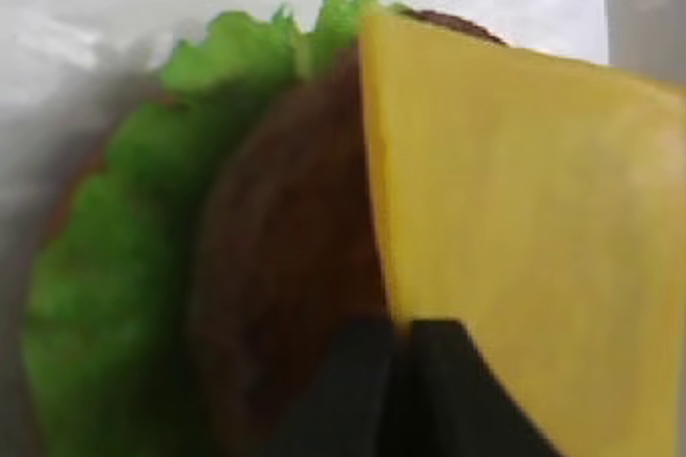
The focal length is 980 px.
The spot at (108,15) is 0.0 cm above the table.
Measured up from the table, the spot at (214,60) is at 1.9 cm.
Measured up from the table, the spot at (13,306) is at 0.0 cm.
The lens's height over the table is 15.5 cm.
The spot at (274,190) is 3.8 cm above the table.
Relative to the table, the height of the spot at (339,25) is 2.3 cm.
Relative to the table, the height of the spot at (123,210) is 2.2 cm.
